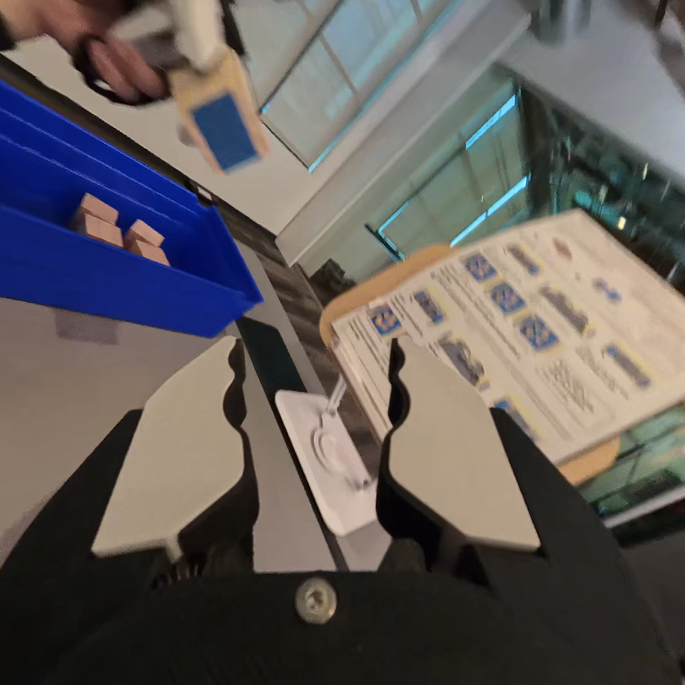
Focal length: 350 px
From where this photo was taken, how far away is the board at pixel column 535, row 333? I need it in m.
0.442 m.

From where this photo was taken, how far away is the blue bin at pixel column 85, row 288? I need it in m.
0.331 m.

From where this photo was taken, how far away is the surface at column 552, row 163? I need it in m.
4.148 m.

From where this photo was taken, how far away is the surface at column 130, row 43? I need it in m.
0.233 m.

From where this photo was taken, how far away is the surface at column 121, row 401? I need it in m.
0.328 m.

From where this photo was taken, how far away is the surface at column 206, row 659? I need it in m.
0.042 m.

